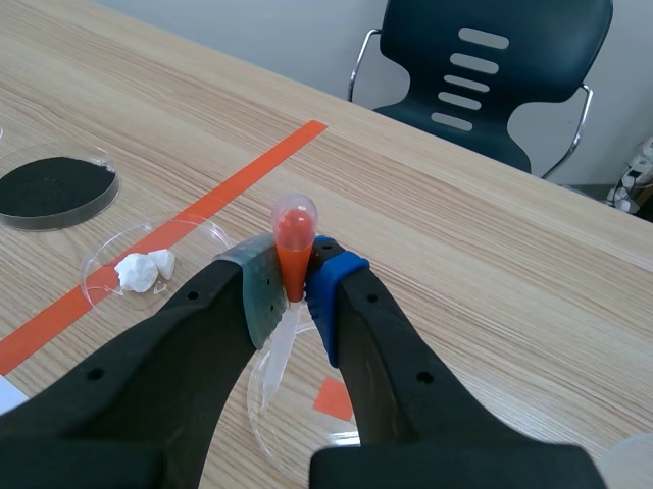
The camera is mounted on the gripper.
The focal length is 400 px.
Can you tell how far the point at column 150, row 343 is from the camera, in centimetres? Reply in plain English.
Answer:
The camera sees the point at column 150, row 343 at a depth of 6.7 centimetres.
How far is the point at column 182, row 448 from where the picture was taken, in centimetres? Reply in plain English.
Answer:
Looking through the camera, the point at column 182, row 448 is about 7.3 centimetres away.
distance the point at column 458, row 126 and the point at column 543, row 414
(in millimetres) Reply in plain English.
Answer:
In the real scene, the point at column 458, row 126 and the point at column 543, row 414 are separated by 875 millimetres, point to point.
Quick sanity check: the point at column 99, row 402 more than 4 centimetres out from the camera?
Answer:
Yes.
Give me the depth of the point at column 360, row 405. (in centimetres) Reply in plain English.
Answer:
The depth of the point at column 360, row 405 is 8.1 centimetres.
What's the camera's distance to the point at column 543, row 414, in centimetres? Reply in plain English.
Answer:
The point at column 543, row 414 lies at roughly 22.5 centimetres from the camera.
